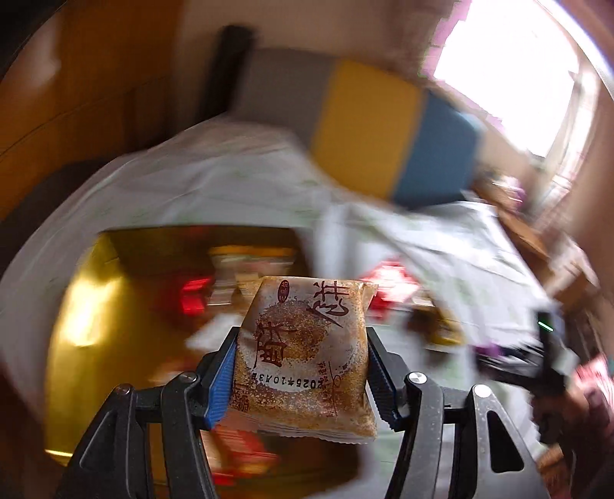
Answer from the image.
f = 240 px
* **depth of point (467, 171):** 83.7 centimeters.
* **depth of the brown sesame-cake packet at (305, 355):** 9.6 centimeters.
* **depth of point (215, 321):** 20.2 centimeters.
* **depth of point (299, 86):** 73.8 centimeters.
* **depth of point (361, 97):** 74.1 centimeters.
